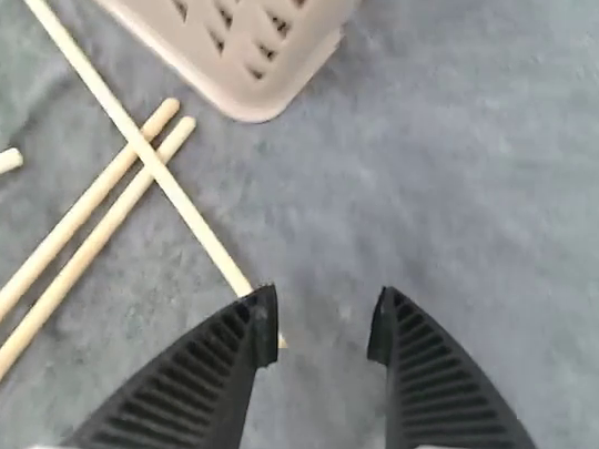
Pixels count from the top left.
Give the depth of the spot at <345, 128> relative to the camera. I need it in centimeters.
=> roughly 21.8 centimeters
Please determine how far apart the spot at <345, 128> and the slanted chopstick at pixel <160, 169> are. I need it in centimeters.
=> roughly 8.2 centimeters
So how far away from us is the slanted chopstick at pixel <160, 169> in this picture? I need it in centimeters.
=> roughly 18.5 centimeters
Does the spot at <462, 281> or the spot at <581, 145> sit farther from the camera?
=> the spot at <581, 145>
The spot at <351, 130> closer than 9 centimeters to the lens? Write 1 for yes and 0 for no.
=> 0
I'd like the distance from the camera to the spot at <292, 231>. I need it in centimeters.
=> roughly 20.1 centimeters
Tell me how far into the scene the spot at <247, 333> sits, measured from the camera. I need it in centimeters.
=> roughly 11.3 centimeters
